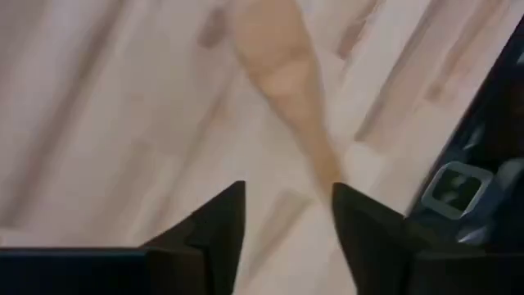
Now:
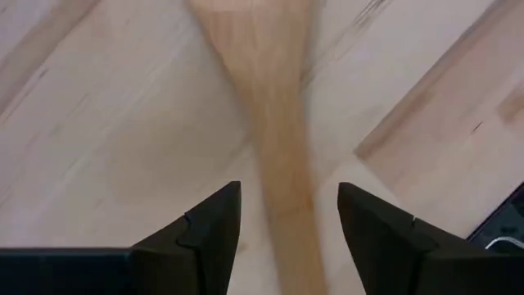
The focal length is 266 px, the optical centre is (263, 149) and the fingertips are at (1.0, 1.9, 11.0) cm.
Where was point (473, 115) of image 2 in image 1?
[414, 101]
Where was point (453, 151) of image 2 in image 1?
[408, 123]
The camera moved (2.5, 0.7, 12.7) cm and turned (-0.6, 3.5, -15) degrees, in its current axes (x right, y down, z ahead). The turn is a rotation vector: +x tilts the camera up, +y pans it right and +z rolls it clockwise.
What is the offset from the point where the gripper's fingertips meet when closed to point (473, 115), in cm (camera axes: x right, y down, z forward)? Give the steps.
Same point in image 1: (414, 101)
Lens distortion: small
Corrected for the turn = (414, 101) rotated by (0.6, -3.5, 15) degrees = (401, 137)
Shift in x = 401 - 473 = -72 px
Pixels from centre = 401 - 263 = 138 px
Depth = (focal length * move right - pixels from centre * move ahead) / shift = (266 * 2.5 - 138 * 12.7) / (-72) = (665 - 1752.6) / (-72) = -1087.6 / (-72) = 15.1 cm
Right of the camera ≈ 12.1 cm
Down from the camera ≈ -2.0 cm
From the fingertips = (right, down, depth) - fingertips = (12.1, -2.0, 15.1) - (1.0, 1.9, 11.0) = (11.1, -3.9, 4.1) cm
If I closed now, would that point be between the fingertips? no
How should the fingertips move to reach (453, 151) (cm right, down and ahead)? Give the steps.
Same point in image 1: (408, 123)
Lens distortion: small
Corrected for the turn = (408, 123) rotated by (0.6, -3.5, 15) degrees = (390, 156)
Shift in x = 390 - 453 = -63 px
Pixels from centre = 390 - 263 = 127 px
Depth = (focal length * move right - pixels from centre * move ahead) / shift = (266 * 2.5 - 127 * 12.7) / (-63) = (665 - 1612.9) / (-63) = -947.9 / (-63) = 15.0 cm
Right of the camera = (x - centre x) * depth / focal length = (453 - 263) * 15.0 / 266 = 10.7 cm
Down from the camera = (y - centre y) * depth / focal length = (151 - 149) * 15.0 / 266 = 0.1 cm
From the fingertips = (right, down, depth) - fingertips = (10.7, 0.1, 15.0) - (1.0, 1.9, 11.0) = (9.7, -1.8, 4.0) cm
If I closed now, would that point be between the fingertips? no
